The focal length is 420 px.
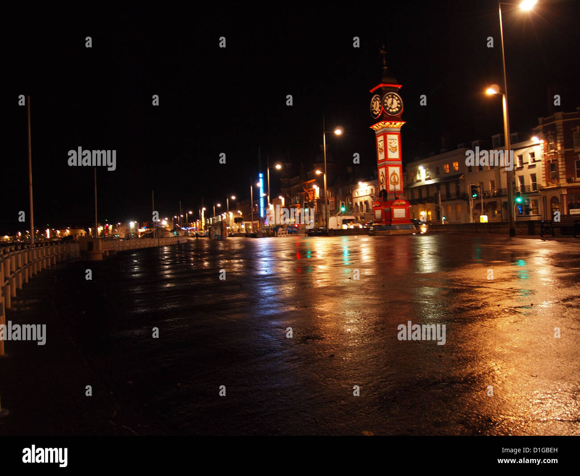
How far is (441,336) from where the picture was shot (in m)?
5.39

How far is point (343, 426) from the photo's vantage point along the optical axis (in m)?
3.10

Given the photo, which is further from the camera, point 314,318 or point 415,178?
point 415,178

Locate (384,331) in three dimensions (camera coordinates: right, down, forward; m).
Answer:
(1.29, 1.27, 5.70)

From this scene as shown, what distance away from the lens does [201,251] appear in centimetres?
2920

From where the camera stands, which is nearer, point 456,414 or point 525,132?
point 456,414

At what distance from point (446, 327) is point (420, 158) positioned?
71141 mm

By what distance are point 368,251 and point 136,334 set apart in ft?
50.1

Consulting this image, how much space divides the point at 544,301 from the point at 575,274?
363cm

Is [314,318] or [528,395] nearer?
[528,395]

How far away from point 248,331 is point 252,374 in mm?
1795

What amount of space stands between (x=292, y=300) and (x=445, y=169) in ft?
208

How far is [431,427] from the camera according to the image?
120 inches

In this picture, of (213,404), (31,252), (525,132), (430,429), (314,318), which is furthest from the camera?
(525,132)

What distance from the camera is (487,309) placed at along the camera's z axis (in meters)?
6.72

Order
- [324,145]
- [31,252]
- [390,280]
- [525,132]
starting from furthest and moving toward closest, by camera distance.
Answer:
[525,132] > [324,145] > [31,252] > [390,280]

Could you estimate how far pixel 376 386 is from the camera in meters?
3.81

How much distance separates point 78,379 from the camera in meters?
4.30

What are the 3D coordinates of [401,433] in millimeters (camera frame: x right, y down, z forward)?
(799, 1399, 3012)

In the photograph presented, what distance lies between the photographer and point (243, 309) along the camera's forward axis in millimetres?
7754

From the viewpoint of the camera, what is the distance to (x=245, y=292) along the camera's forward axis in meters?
9.65

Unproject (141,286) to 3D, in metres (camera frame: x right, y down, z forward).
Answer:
(-4.14, 1.34, 11.71)
